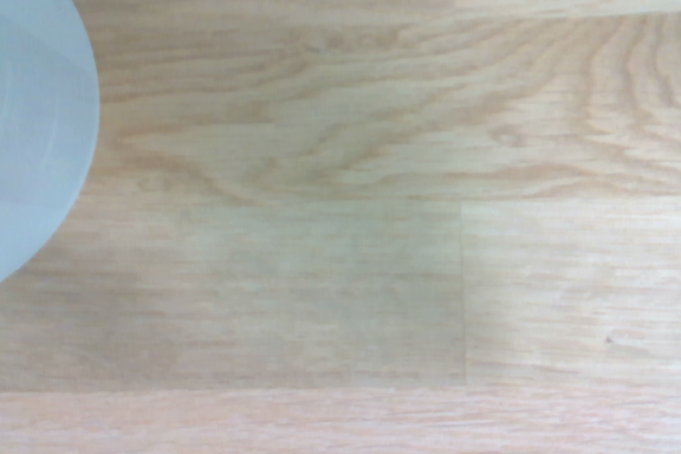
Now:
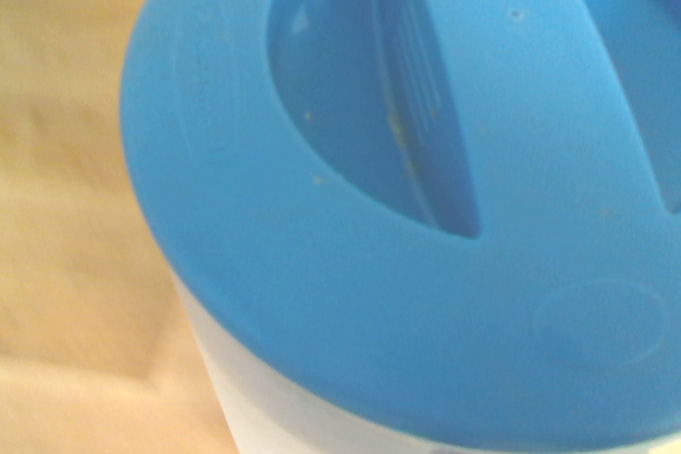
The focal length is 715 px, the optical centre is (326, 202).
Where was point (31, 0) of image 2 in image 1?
out of view
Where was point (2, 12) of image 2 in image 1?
out of view
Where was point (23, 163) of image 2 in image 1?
out of view
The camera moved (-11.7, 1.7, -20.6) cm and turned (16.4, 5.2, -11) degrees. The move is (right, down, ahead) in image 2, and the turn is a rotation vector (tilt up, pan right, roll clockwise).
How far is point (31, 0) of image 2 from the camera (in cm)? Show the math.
In image 1: out of view, so can't triangulate
Depth ≈ 40.2 cm
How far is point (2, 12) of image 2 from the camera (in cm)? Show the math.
In image 1: out of view, so can't triangulate
Depth ≈ 39.8 cm
